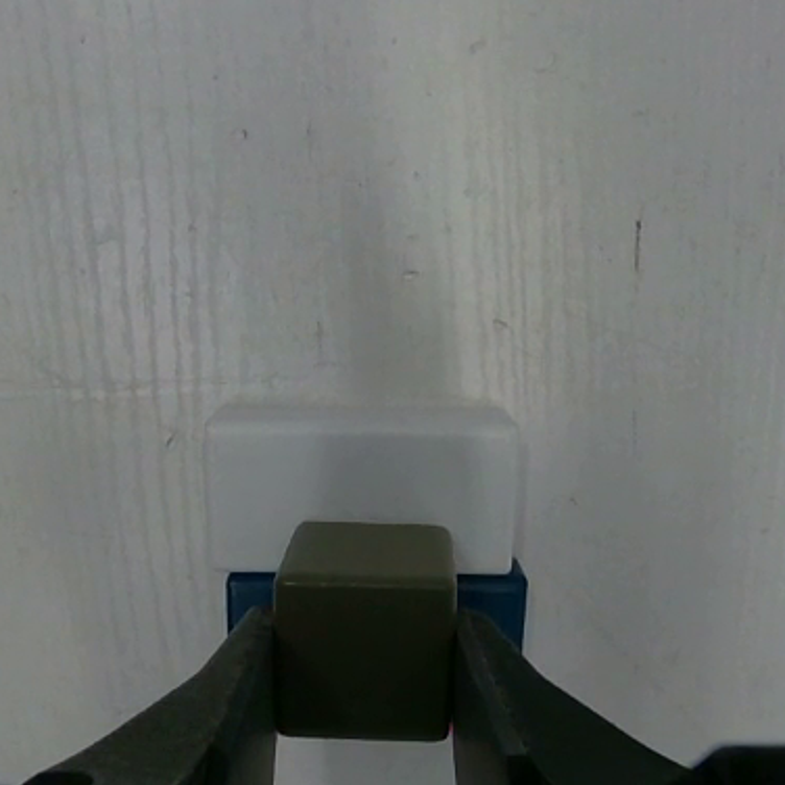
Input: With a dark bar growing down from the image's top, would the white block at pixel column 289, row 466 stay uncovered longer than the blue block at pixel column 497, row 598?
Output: no
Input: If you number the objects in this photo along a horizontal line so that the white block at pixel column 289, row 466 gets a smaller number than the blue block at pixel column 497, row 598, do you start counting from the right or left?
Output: left
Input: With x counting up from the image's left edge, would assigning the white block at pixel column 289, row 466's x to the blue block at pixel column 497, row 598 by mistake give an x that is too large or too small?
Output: too small
